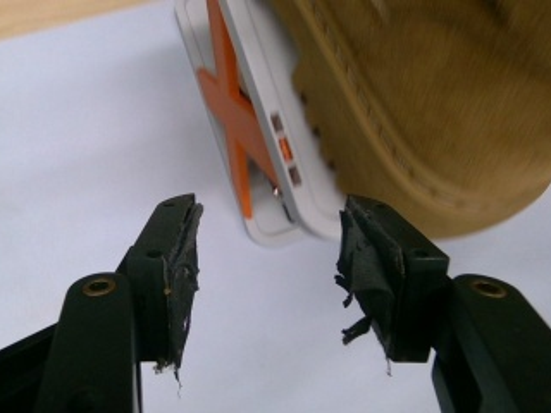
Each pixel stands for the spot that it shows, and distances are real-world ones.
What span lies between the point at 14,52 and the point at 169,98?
0.484ft

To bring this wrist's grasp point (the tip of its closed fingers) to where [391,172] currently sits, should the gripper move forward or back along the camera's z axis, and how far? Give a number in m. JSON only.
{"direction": "forward", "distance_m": 0.027}

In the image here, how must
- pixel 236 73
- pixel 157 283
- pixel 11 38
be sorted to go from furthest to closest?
pixel 11 38 > pixel 236 73 > pixel 157 283

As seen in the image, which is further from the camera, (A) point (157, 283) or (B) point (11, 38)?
(B) point (11, 38)

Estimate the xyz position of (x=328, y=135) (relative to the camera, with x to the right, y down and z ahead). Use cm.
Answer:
(2.3, -3.2, 16.8)

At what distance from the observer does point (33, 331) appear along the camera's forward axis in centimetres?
29.5

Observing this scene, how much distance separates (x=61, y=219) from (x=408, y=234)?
1.025 ft

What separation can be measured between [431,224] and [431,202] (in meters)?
0.013

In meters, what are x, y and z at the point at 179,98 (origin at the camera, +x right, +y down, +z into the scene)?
(-0.090, -0.101, 0.345)

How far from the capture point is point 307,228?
177 mm

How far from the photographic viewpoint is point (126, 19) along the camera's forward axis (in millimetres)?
345

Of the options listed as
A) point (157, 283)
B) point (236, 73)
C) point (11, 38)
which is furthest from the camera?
point (11, 38)

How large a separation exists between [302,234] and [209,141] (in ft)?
0.398

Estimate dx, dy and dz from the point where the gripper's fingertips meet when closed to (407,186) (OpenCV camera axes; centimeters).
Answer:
(4.9, -1.5, 2.6)

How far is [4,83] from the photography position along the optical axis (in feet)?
1.032

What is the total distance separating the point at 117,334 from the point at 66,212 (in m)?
0.301

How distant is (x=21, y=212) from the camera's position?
0.305 m

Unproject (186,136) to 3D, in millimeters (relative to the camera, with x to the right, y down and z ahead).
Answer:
(-83, -65, 342)

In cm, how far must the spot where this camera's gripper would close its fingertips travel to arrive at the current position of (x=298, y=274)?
24.2

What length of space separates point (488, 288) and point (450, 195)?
0.230 feet

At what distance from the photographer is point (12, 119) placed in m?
0.312

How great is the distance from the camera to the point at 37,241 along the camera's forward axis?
30.4cm

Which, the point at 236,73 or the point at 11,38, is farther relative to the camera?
the point at 11,38

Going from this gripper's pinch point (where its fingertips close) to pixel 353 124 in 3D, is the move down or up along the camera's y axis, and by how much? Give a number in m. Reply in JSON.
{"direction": "up", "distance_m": 0.039}

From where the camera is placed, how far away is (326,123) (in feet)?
0.542

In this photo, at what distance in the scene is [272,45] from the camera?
7.08 inches

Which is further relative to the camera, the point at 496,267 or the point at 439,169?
the point at 496,267
